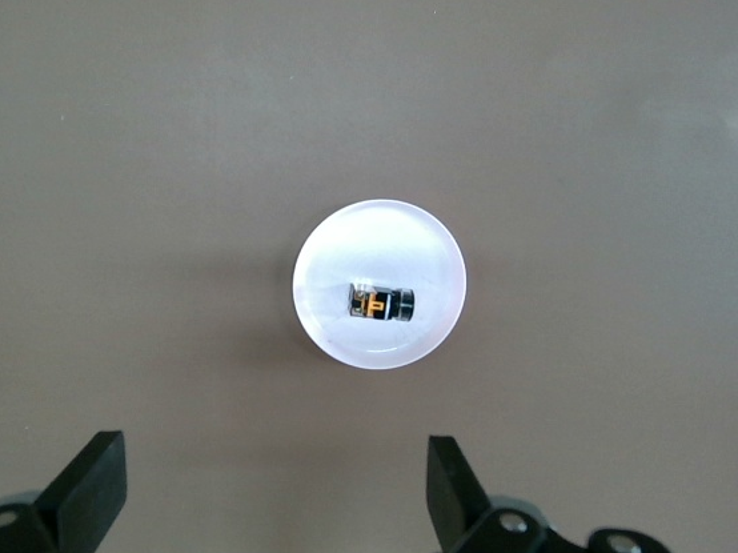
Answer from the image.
> Suppose the fingers open to 9 centimetres. Is the plate seen at [345, 252] narrow enough to slip between them?
A. No B. Yes
A. No
> The orange switch seen at [381, 303] needs to end up where the plate seen at [345, 252] is; how far left/right, up/down and forward/back should it go by the camera's axes?
A. 3.6 centimetres to the left; 5.3 centimetres up; 2.5 centimetres forward B. 3.6 centimetres to the right; 5.3 centimetres down; 2.5 centimetres forward C. 3.6 centimetres to the right; 5.3 centimetres up; 2.5 centimetres forward D. 3.6 centimetres to the left; 5.3 centimetres down; 2.5 centimetres forward
A. 3.6 centimetres to the left; 5.3 centimetres up; 2.5 centimetres forward
